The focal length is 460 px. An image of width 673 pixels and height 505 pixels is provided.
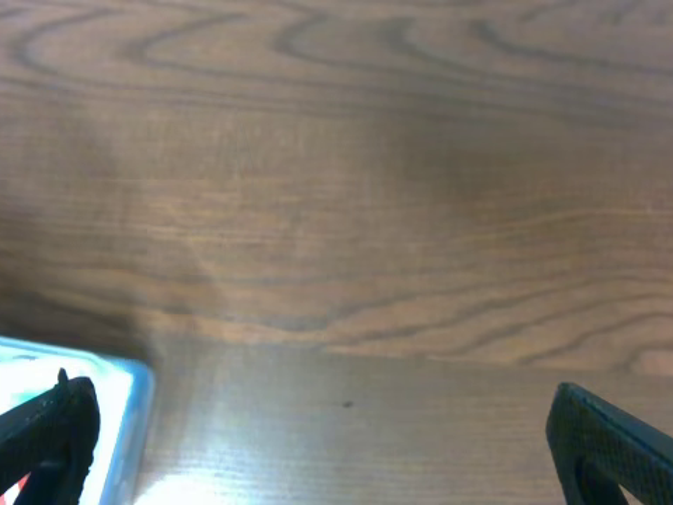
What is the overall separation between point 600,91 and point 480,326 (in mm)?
216

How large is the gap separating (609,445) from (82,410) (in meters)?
0.097

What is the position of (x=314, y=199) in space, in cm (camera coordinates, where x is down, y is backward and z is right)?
(-4.1, -35.9, -1.7)

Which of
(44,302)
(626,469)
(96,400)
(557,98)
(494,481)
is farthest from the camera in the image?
(557,98)

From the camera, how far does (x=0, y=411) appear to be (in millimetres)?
267

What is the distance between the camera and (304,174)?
0.363 metres

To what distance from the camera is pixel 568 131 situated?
365 millimetres

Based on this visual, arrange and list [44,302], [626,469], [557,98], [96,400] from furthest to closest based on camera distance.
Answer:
[557,98] → [44,302] → [96,400] → [626,469]

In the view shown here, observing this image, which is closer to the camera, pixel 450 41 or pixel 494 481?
pixel 494 481

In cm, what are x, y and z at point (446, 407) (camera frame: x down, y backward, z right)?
(11.0, -32.5, 7.8)

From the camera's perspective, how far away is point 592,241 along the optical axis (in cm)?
34.7

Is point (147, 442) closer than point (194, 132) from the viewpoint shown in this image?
Yes

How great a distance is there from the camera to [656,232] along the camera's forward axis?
13.67 inches

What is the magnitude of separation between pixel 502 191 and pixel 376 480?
23.3 centimetres

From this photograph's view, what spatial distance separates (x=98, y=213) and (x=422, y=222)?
259mm

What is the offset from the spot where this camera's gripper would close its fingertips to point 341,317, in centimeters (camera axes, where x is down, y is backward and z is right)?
(1.4, -24.5, 0.7)

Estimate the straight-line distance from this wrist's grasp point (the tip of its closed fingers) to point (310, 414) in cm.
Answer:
24.6

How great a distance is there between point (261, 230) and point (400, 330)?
13.0cm

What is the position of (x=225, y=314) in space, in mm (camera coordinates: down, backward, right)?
(47, -342, -85)

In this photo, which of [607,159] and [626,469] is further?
[607,159]

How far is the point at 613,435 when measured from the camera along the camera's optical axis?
0.251 feet

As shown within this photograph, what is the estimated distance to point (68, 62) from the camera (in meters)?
0.389

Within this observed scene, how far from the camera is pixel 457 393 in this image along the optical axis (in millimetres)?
327

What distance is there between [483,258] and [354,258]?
9.7cm

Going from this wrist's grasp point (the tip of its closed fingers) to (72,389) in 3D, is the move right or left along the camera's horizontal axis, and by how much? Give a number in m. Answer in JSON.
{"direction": "left", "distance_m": 0.048}

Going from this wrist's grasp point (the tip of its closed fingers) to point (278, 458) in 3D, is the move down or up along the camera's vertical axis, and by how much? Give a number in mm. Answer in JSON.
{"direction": "down", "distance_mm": 111}

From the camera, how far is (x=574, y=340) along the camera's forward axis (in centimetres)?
33.3
